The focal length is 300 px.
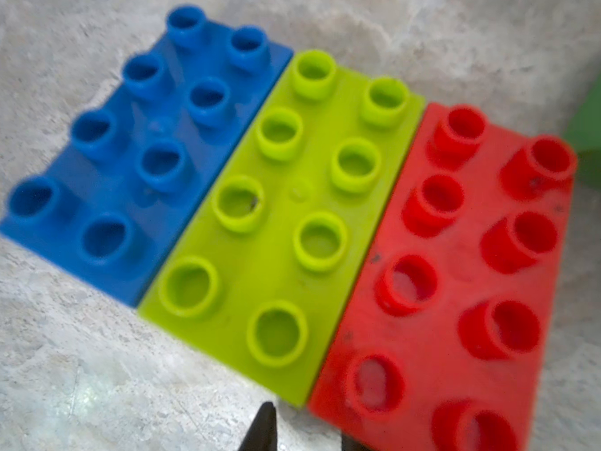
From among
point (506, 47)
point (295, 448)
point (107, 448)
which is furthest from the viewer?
point (107, 448)

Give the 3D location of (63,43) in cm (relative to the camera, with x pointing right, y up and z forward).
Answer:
(-8.8, 6.3, 11.7)

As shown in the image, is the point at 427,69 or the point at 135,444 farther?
the point at 135,444

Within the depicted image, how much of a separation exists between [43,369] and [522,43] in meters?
0.206

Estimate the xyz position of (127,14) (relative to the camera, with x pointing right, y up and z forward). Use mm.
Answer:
(-61, 69, 110)

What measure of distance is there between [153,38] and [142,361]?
111 mm

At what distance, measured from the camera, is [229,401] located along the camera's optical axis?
0.108m

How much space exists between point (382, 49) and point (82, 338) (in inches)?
5.91

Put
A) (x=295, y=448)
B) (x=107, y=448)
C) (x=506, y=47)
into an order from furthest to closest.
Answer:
(x=107, y=448), (x=295, y=448), (x=506, y=47)

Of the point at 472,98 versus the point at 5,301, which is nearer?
the point at 472,98

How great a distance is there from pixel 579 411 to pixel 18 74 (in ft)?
0.730

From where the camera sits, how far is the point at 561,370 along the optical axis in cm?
8.2

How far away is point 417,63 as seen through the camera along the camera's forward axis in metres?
0.088

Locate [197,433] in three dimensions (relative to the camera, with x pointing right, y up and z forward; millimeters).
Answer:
(-40, -75, 113)

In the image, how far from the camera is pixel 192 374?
11.2 cm

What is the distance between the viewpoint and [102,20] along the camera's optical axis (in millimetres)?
112

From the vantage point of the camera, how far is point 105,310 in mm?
119

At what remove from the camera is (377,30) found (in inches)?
3.54

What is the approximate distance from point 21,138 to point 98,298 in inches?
2.67

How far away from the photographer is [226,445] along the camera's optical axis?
11.0cm

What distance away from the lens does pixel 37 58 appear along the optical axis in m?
0.120

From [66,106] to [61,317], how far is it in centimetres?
7.9

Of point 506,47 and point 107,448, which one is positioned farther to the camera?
point 107,448
